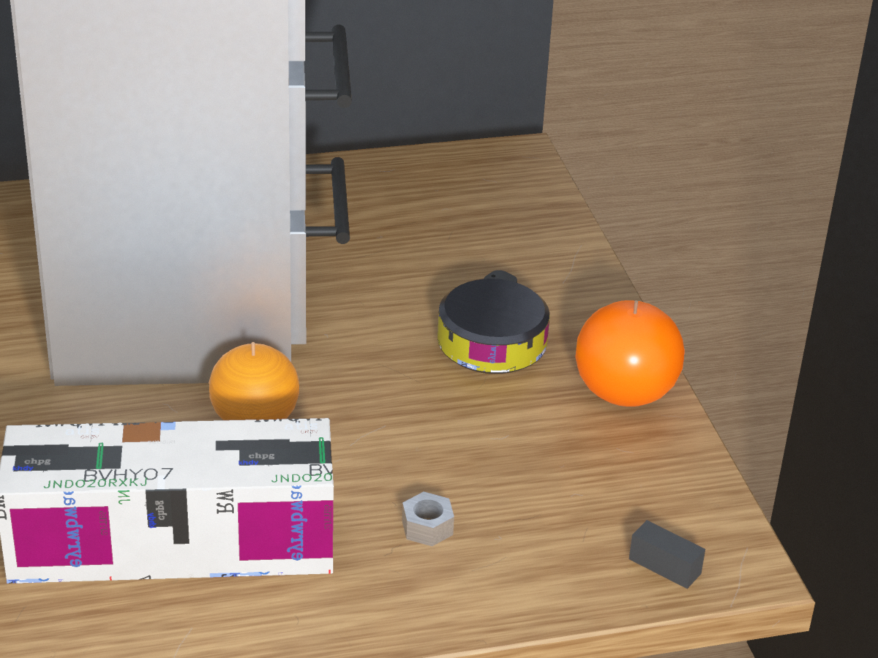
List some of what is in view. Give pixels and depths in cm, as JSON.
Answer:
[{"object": "block", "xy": [666, 554], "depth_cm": 121.0}, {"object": "box", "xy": [166, 500], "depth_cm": 116.1}]

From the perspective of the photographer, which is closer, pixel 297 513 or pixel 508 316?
pixel 297 513

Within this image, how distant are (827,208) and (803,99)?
1.197 feet

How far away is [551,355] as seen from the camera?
141.5 cm

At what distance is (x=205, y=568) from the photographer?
1198 mm

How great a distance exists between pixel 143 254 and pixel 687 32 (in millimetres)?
2363

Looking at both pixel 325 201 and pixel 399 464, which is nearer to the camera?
pixel 399 464

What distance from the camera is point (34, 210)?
1.28 m

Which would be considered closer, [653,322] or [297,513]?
[297,513]

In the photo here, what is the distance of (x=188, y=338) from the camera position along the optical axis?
134.5 cm

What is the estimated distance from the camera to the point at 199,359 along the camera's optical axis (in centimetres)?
135.7

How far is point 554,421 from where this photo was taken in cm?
135.0

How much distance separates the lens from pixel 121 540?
3.864 feet

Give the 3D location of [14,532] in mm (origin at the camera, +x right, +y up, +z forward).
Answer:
(-269, -129, 1166)

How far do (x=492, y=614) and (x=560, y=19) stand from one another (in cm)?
247.3

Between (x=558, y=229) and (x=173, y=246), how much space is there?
392mm

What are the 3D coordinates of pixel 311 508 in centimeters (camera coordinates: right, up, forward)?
(-8.2, -11.5, 117.5)

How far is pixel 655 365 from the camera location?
4.343 feet
